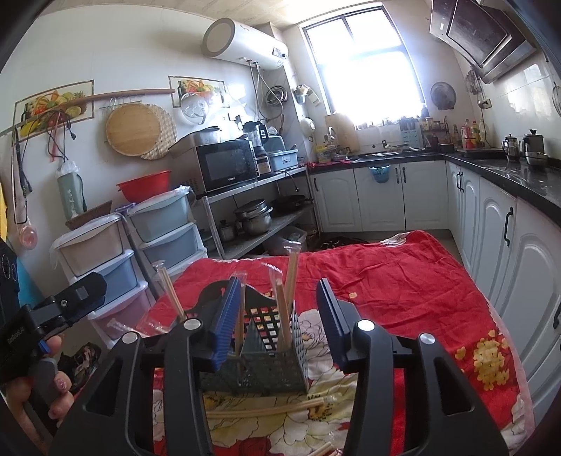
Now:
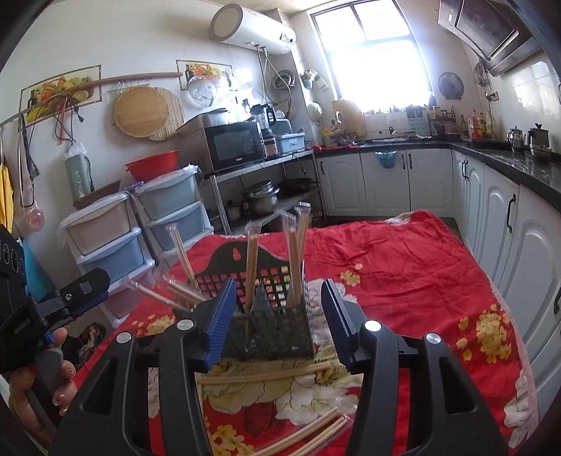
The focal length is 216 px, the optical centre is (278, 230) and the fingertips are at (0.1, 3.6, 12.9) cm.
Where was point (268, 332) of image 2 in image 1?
[260, 371]
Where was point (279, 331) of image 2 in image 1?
[271, 371]
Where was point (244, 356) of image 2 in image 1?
[237, 391]
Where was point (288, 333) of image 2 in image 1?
[280, 372]
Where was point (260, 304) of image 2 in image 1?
[251, 343]
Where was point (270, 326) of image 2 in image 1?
[261, 367]
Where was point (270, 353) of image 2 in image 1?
[263, 389]
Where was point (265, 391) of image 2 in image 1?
[259, 426]
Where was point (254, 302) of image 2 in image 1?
[245, 343]
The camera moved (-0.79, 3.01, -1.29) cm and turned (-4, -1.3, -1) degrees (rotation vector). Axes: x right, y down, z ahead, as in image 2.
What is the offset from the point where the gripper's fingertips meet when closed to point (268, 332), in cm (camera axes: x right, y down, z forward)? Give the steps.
In image 1: (260, 371)
Lens distortion: too large to triangulate
Depth: about 24.3 cm
Right of the camera: about -1.2 cm
Down from the camera: about 12.4 cm
From the fingertips = (right, down, depth) - fingertips = (-1.2, 12.4, 24.3) - (0.1, 3.6, 12.9) = (-1.3, 8.8, 11.4) cm
Between the fingers? no
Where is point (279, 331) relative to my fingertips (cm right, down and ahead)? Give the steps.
In image 1: (271, 371)
Lens distortion: too large to triangulate
Depth: about 24.0 cm
Right of the camera: about 0.1 cm
Down from the camera: about 12.1 cm
From the fingertips = (right, down, depth) - fingertips = (0.1, 12.1, 24.0) - (0.1, 3.6, 12.9) = (0.0, 8.5, 11.1) cm
Between the fingers? no
